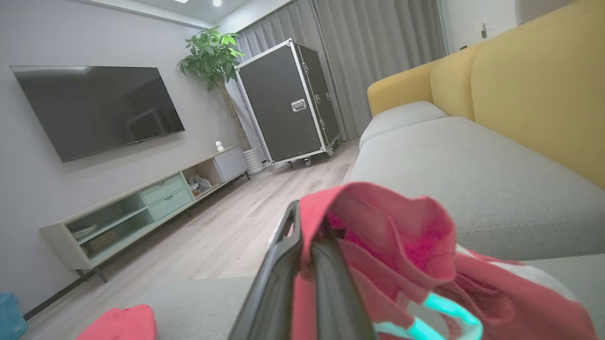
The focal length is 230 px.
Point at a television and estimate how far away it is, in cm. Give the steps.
Position in the image: (101, 105)
Endpoints: (89, 66), (111, 149)
Apparent span = sqrt((111 - 89)**2 + (149 - 66)**2) = 86 px
True span ~ 72.9 cm
Depth = focal length * true span / apparent span = 230 * 72.9 / 86 = 195.0 cm
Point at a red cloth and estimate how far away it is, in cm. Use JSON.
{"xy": [126, 324], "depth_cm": 35.9}
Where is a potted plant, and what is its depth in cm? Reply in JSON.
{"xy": [211, 63], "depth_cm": 285.7}
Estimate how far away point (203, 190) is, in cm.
261.8
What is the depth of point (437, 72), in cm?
182.7
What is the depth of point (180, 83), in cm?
278.2
